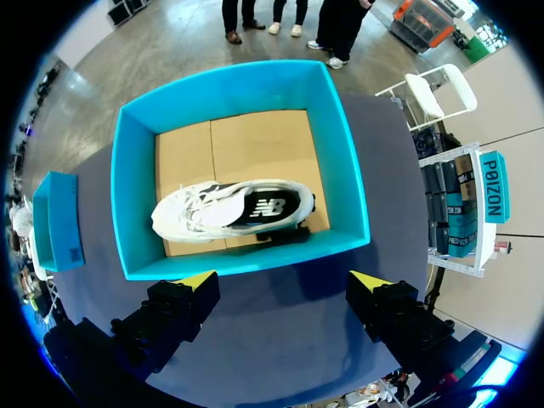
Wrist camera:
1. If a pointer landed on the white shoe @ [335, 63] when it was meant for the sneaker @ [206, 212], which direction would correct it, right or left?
Left.
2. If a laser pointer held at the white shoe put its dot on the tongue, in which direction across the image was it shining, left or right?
Left.
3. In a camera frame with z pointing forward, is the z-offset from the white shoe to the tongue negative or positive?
Negative.
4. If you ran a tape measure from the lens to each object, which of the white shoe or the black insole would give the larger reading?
The white shoe.
